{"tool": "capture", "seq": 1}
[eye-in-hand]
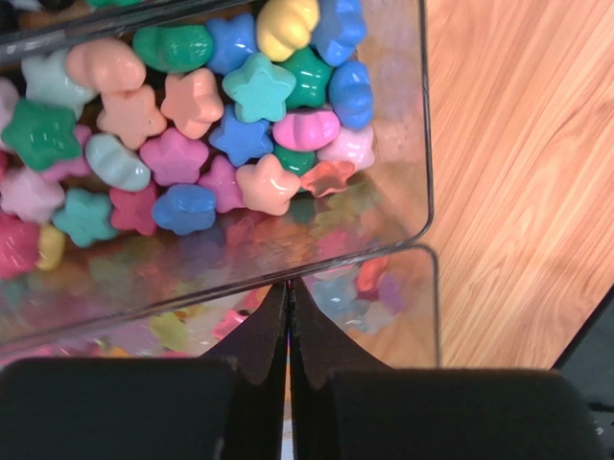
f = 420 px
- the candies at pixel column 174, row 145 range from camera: 15.2 centimeters
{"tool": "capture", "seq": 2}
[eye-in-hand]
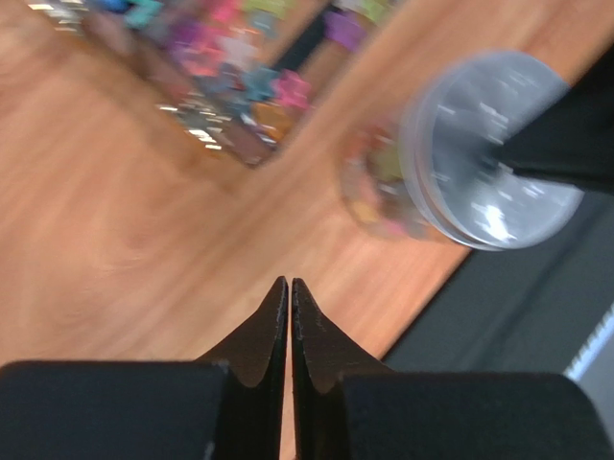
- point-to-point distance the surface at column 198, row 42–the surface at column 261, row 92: 4.3 centimeters
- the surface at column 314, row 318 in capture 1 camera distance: 10.3 centimeters
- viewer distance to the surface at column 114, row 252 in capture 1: 16.9 centimeters
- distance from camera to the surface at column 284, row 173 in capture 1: 16.1 centimeters
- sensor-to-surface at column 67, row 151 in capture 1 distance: 14.2 centimeters
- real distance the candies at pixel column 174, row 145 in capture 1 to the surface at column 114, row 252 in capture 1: 5.4 centimeters
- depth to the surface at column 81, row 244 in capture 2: 22.5 centimeters
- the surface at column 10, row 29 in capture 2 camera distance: 21.6 centimeters
